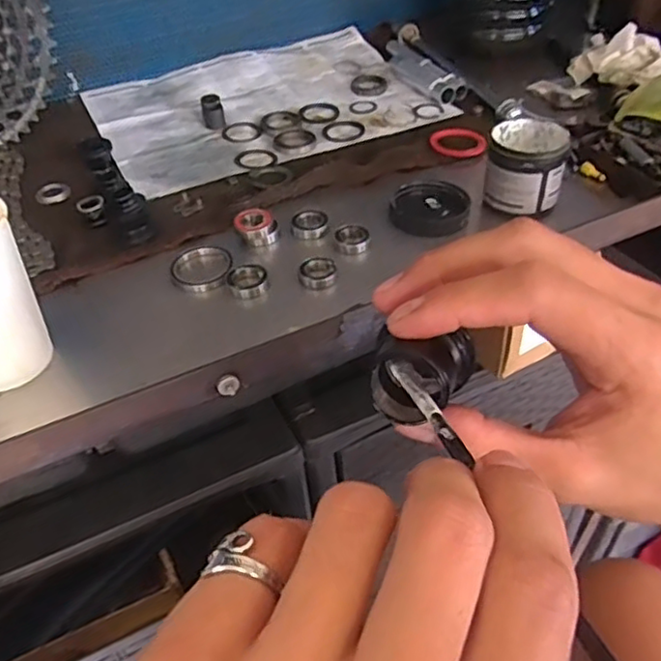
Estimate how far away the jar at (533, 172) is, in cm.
45.7
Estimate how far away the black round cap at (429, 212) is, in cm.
46.2
